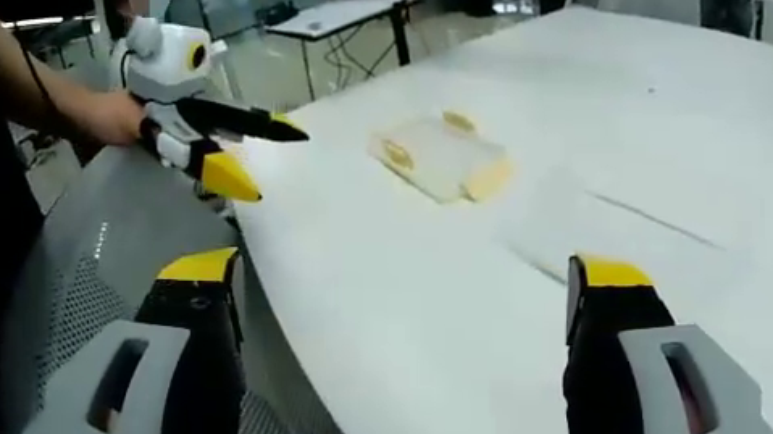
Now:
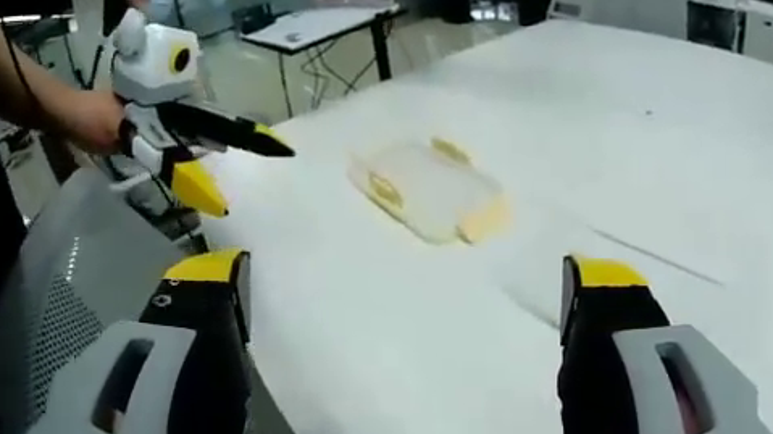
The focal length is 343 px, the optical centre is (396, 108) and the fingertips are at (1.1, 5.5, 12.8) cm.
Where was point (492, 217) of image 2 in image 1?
[497, 179]
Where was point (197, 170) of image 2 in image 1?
[228, 159]
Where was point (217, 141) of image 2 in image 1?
[234, 131]
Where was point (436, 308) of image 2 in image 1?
[442, 258]
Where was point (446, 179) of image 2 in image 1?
[457, 149]
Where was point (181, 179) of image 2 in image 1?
[212, 169]
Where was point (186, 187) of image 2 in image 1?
[217, 176]
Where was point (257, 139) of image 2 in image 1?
[273, 127]
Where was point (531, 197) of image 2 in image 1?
[536, 163]
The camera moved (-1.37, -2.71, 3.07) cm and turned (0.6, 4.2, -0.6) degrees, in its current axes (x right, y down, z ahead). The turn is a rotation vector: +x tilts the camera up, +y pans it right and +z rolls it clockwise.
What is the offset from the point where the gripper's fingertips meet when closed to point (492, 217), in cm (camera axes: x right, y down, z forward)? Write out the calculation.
Same point in image 1: (497, 179)
Lens distortion: too large to triangulate
Depth ≈ 31.8 cm
Right of the camera ≈ 9.5 cm
Down from the camera ≈ 10.8 cm
From the fingertips = (right, down, depth) − fingertips = (9.5, 10.8, 31.8) − (1.1, 5.5, 12.8) = (8.4, 5.3, 19.0) cm
Between the fingers? no
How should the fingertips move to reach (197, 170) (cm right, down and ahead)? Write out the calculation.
Same point in image 1: (228, 159)
Lens distortion: too large to triangulate
Depth ≈ 21.9 cm
Right of the camera ≈ -14.7 cm
Down from the camera ≈ 4.5 cm
From the fingertips = (right, down, depth) − fingertips = (-14.7, 4.5, 21.9) − (1.1, 5.5, 12.8) = (-15.8, -1.0, 9.1) cm
Between the fingers? no
